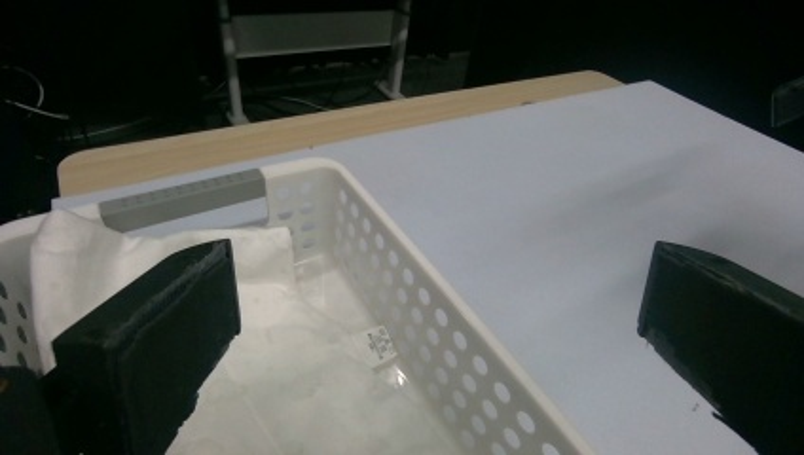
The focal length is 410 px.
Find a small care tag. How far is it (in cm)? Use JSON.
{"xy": [372, 340], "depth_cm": 23.9}
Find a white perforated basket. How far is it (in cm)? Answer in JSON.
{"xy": [501, 418], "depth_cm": 17.5}
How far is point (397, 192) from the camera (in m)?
0.363
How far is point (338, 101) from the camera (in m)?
1.870
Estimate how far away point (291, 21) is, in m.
1.549
